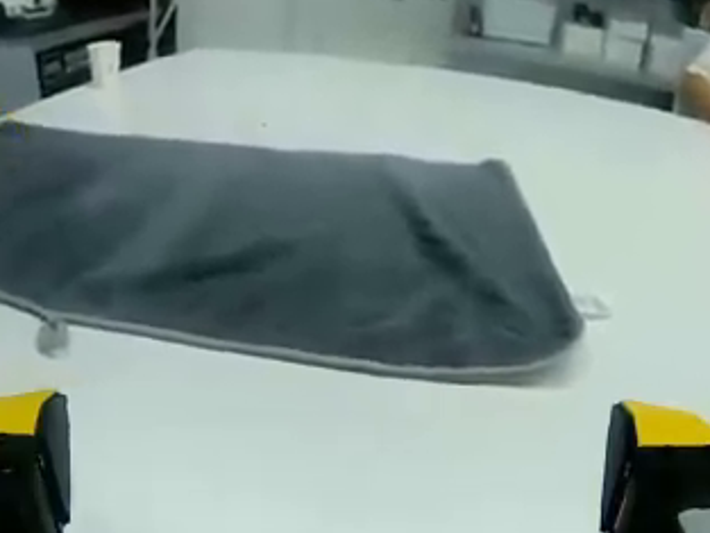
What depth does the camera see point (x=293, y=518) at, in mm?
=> 205
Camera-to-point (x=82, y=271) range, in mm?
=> 335
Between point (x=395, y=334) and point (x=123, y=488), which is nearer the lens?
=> point (x=123, y=488)
